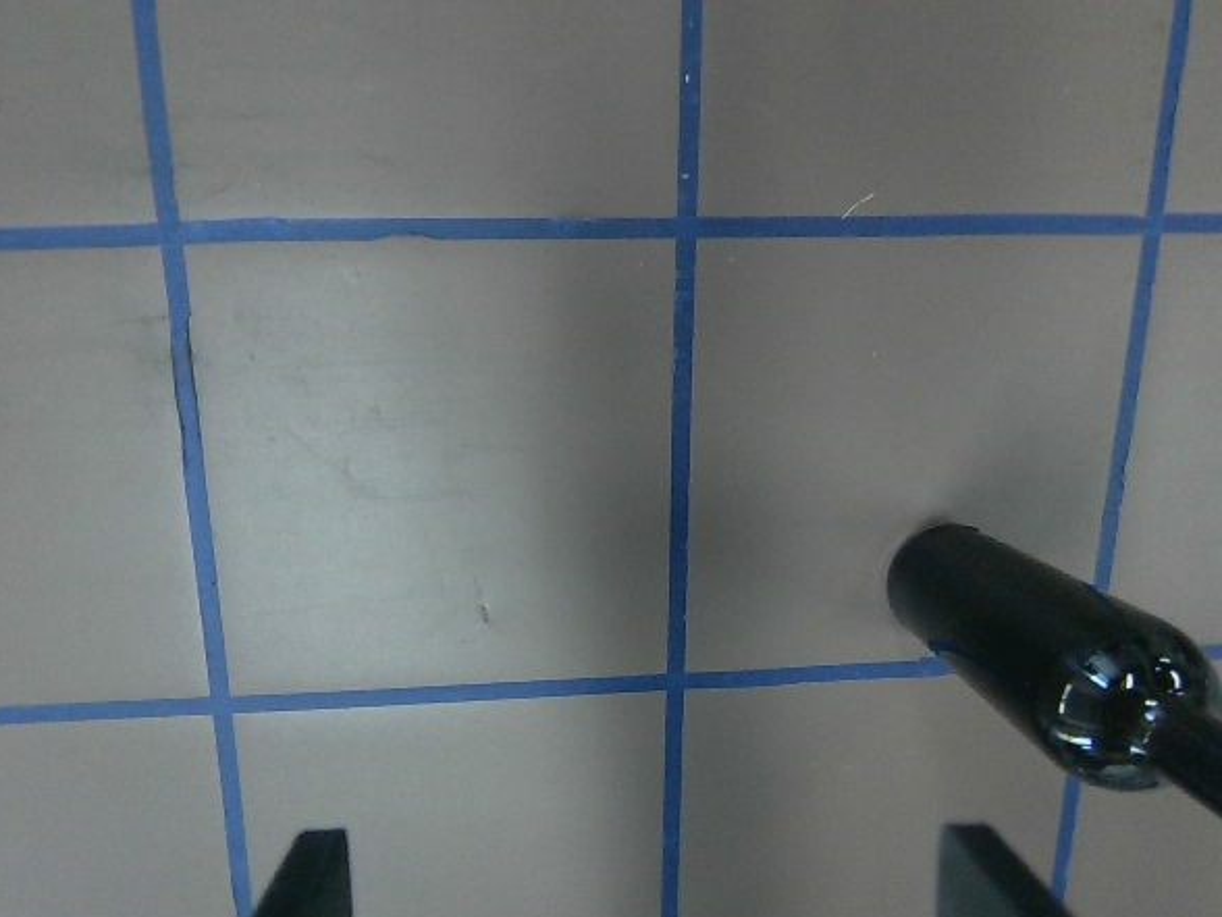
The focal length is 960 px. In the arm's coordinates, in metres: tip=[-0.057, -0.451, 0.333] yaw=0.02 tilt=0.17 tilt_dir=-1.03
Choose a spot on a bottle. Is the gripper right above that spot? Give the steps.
Bottle: pixel (1094, 676)
Going straight down, the gripper lands at: (530, 452)
Gap right in the image ≈ 0.205 m
Gap up in the image ≈ -0.061 m
Image right, in the arm's axes = (cos(yaw), sin(yaw)) = (cos(0.02), sin(0.02)) = (1.000, 0.020)
Image up, in the arm's axes = (-sin(yaw), cos(yaw)) = (-0.020, 1.000)
Move = gap right · image right + gap up · image up = 0.205 · (1.000, 0.020) + (-0.061) · (-0.020, 1.000) = (0.206, -0.057) m
New position = tip + move = (-0.057, -0.451) + (0.206, -0.057) = (0.149, -0.508) m
Length of the move = √(0.206² + (-0.057)²) = 0.214 m
Lined up (within 0.02 m)? 0.214 ≥ 0.02, so no
